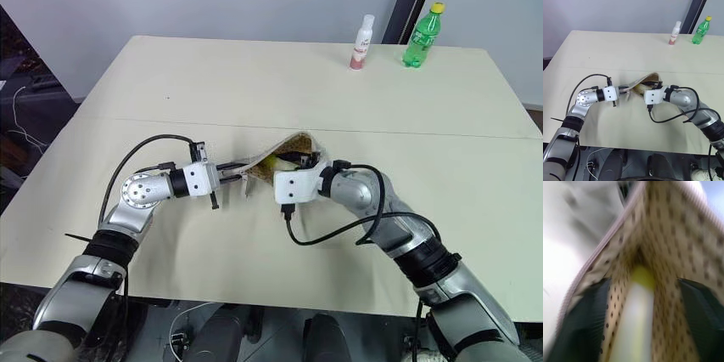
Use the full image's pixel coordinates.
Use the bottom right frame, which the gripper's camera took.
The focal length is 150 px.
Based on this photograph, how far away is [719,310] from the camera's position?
0.070 m

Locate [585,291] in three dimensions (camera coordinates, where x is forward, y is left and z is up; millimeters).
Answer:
(78, 25, -10)

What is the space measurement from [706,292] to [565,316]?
0.072 metres

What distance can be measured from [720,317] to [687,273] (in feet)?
0.169

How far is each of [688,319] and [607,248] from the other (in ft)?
0.190

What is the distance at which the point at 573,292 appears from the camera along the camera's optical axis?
8.0 cm

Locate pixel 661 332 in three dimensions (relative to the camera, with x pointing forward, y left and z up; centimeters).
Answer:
(15.1, -2.8, -6.0)

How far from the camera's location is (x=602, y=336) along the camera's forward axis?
0.075 m

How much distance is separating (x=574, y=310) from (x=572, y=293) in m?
0.019

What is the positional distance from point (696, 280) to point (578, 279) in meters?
0.080

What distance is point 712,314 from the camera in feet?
0.223

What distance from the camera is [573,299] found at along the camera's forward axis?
7.7cm

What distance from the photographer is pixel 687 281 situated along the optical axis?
3.79 inches

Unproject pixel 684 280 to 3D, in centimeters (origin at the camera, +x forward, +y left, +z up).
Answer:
(9.9, -3.3, -0.6)

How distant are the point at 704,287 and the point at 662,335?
8.5 centimetres

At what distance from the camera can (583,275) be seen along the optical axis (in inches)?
3.17

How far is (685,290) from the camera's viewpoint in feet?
0.306

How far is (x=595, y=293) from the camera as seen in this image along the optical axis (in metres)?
0.075
